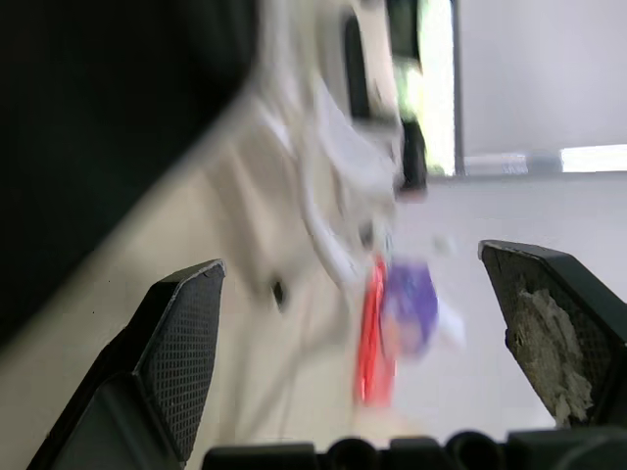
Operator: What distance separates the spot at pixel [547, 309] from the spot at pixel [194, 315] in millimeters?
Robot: 71 mm
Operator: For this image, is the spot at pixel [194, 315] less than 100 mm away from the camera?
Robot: yes
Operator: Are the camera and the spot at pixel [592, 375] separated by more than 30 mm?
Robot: yes
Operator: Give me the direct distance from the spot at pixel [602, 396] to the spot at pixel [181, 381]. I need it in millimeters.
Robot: Approximately 73 mm.
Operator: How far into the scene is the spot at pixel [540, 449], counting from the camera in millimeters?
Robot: It's 49 mm away.
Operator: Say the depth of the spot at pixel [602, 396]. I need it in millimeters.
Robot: The depth is 62 mm.
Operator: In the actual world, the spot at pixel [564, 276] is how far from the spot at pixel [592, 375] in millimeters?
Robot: They're about 17 mm apart.
